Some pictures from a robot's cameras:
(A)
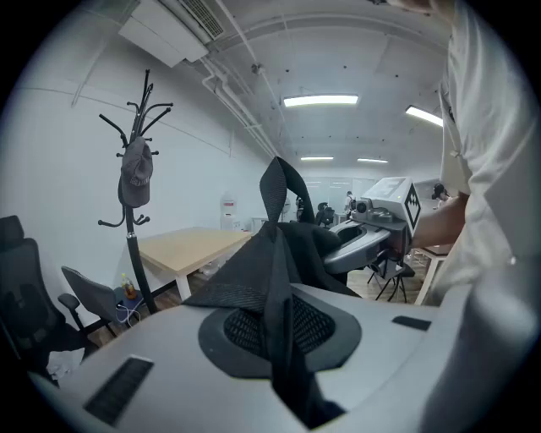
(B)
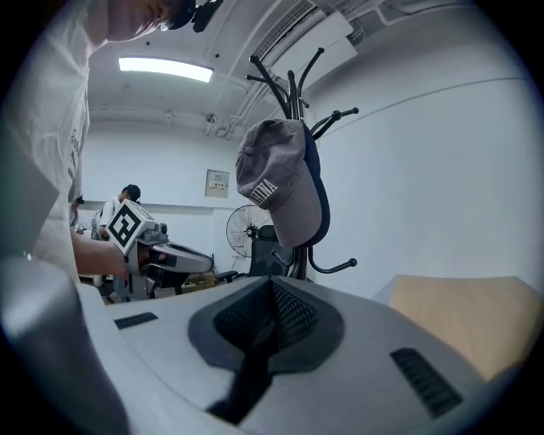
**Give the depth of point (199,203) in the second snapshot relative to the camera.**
~2.20m

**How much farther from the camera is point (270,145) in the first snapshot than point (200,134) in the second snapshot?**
1.19m

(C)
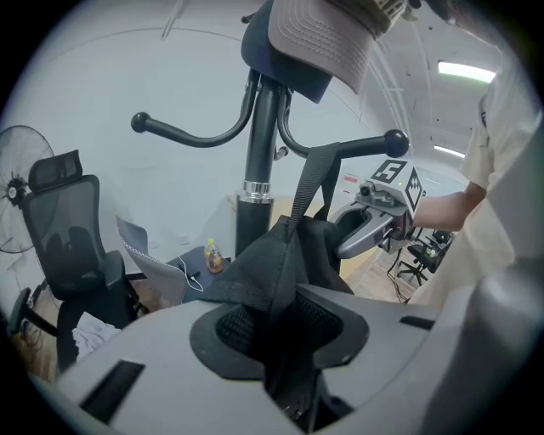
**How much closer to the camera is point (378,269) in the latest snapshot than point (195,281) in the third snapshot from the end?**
0.22m

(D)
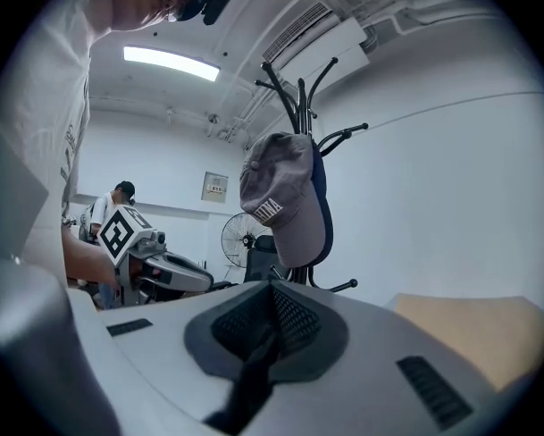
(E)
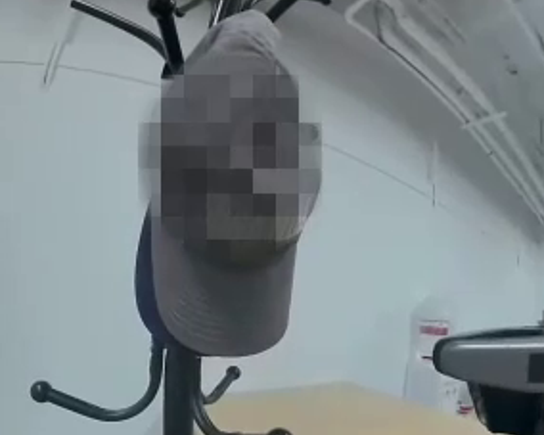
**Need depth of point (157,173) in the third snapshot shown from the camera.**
~0.71m

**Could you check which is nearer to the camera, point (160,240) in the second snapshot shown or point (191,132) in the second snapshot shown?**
point (160,240) in the second snapshot shown

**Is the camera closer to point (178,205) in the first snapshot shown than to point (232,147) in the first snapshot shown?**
yes

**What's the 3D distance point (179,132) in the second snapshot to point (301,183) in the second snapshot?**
~3.00m

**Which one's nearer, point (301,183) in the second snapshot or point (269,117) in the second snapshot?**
point (301,183) in the second snapshot

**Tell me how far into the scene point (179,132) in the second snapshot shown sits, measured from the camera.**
~1.93m

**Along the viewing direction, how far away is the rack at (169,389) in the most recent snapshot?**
~0.23m

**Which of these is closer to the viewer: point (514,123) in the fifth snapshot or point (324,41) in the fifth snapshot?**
point (324,41) in the fifth snapshot

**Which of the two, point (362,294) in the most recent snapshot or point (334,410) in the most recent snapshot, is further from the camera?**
point (362,294) in the most recent snapshot

